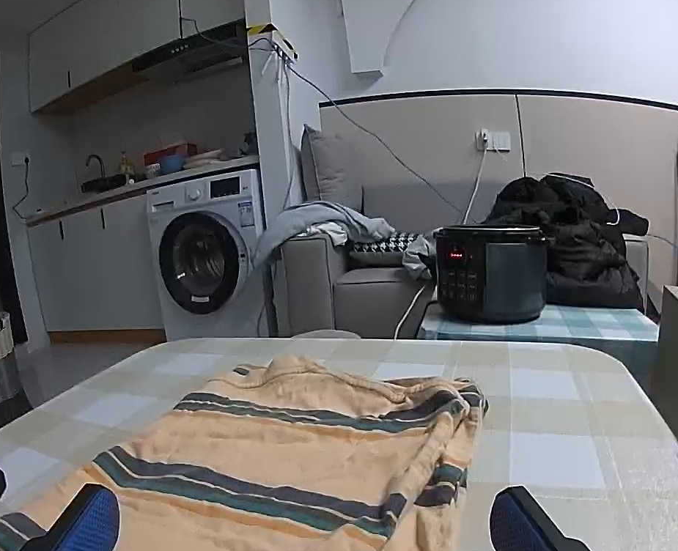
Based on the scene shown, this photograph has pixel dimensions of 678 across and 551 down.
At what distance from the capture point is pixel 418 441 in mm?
308

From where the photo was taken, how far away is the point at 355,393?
0.404m

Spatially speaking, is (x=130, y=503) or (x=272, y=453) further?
(x=272, y=453)

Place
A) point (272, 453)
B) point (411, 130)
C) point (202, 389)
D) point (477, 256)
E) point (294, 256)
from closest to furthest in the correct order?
point (272, 453), point (202, 389), point (477, 256), point (294, 256), point (411, 130)

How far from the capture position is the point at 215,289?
7.139 feet

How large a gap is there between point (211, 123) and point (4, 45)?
78.44 inches

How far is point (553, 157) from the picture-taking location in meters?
2.248

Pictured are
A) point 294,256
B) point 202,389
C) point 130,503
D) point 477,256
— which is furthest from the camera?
point 294,256

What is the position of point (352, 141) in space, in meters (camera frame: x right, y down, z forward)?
(0.083, -0.766, 2.485)

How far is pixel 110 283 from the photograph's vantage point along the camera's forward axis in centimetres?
253.9

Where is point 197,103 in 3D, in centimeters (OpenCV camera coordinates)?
(-89.3, -117.6, 273.2)

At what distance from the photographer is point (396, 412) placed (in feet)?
1.182

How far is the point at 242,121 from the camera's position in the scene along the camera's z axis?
2.637m

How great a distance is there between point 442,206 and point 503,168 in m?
0.416

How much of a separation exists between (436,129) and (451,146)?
0.423 feet

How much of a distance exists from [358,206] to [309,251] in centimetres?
68.5

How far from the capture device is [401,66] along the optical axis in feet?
7.894

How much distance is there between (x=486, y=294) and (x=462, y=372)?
602mm

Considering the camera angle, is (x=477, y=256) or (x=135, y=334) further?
(x=135, y=334)

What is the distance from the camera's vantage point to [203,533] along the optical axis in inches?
8.82

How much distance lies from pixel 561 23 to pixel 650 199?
3.670ft

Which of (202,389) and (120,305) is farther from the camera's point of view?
(120,305)

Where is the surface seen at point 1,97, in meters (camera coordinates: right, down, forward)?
(-2.466, -1.541, 2.534)
